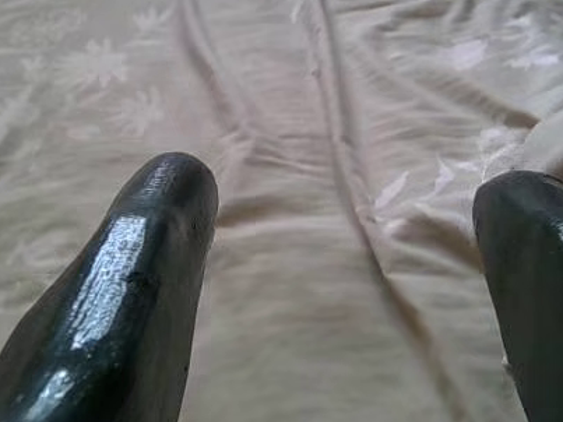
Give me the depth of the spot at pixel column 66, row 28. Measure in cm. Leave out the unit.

64.0

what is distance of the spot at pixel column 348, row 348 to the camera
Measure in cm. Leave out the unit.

33.9

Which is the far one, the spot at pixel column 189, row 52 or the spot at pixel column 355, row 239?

spot at pixel column 189, row 52

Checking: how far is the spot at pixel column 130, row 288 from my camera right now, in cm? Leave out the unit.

6.3

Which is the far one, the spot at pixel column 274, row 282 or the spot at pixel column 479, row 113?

spot at pixel column 479, row 113

